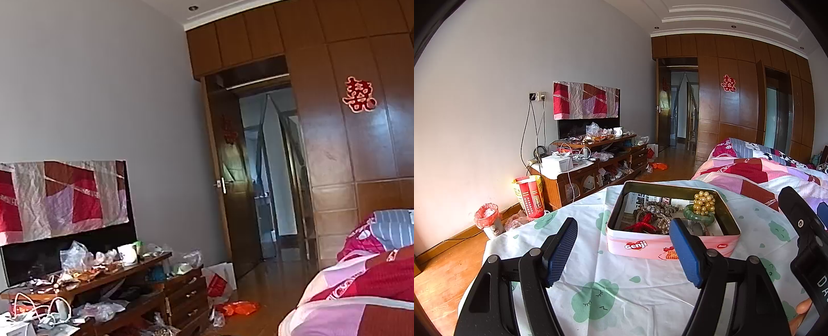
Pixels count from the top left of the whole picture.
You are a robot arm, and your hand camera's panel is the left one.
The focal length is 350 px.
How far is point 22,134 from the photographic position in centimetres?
167.7

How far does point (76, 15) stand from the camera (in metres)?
2.220

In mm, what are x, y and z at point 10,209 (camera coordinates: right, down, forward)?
(-847, 133, 1334)

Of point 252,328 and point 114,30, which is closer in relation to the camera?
point 252,328

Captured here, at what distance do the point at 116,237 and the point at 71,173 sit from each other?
461 mm

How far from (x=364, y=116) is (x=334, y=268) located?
221.1 centimetres

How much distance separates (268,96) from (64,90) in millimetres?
2807

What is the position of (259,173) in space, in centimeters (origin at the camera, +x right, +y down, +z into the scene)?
(64.4, 5.5, 429.6)

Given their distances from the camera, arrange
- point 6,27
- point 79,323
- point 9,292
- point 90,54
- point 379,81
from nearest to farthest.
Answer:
1. point 79,323
2. point 9,292
3. point 6,27
4. point 90,54
5. point 379,81

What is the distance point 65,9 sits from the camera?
2135 millimetres

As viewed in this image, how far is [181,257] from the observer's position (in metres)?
1.974

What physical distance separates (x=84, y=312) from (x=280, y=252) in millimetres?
3230

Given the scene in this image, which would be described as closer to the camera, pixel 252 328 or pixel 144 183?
pixel 252 328

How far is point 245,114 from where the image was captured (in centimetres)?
438.3

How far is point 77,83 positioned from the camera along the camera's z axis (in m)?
2.117

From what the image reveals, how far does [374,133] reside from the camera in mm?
2778

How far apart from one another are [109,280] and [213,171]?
220.4 cm

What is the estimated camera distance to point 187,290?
6.308 feet

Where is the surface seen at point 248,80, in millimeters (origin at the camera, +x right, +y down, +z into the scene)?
(446, -1000, 3831)

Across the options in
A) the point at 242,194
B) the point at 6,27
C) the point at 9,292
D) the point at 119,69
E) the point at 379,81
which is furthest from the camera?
the point at 242,194

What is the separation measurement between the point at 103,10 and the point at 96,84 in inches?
27.97

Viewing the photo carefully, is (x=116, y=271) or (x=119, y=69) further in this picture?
(x=119, y=69)

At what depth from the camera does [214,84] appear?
145.40 inches
